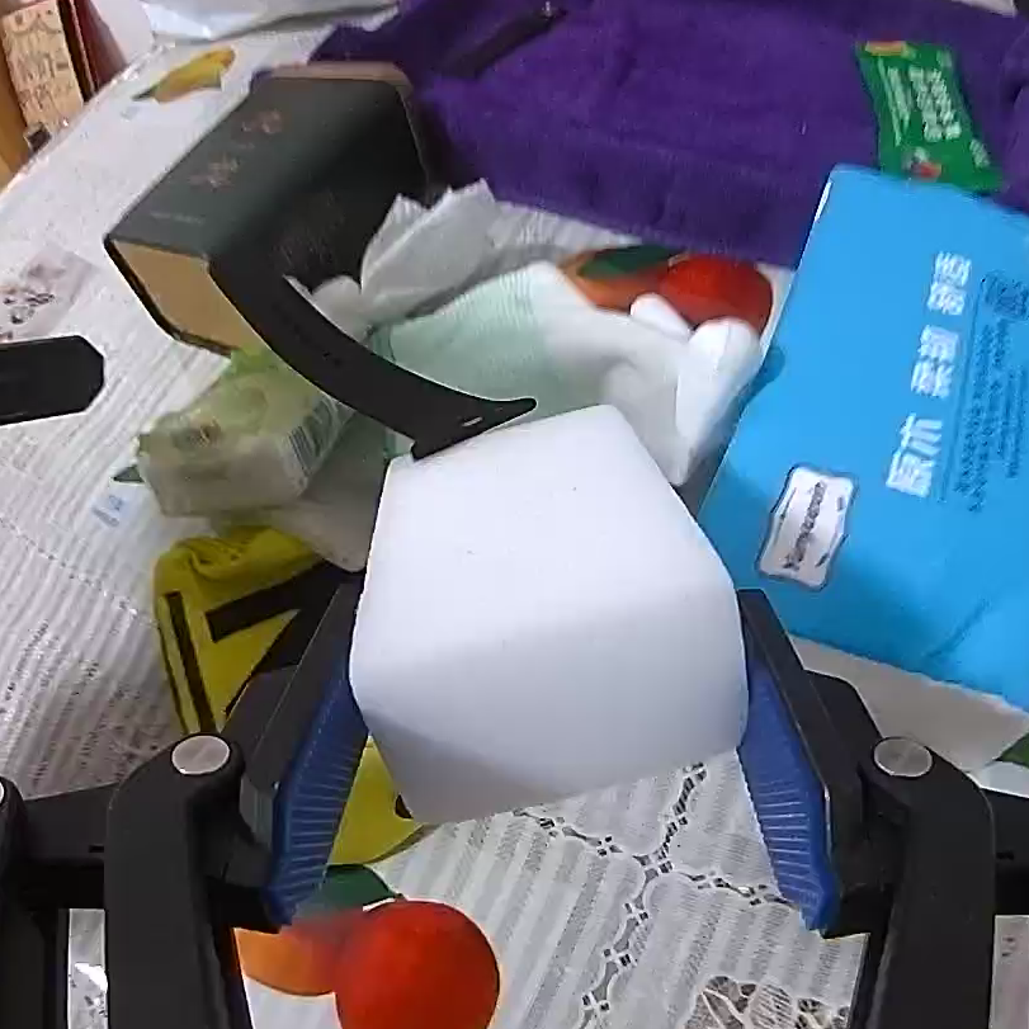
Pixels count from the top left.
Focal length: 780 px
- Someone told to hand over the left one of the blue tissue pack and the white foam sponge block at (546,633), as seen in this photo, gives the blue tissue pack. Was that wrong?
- yes
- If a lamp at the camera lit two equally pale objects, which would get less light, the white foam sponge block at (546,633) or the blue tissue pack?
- the blue tissue pack
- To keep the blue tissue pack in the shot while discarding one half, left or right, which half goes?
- left
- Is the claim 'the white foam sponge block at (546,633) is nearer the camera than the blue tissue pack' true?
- yes
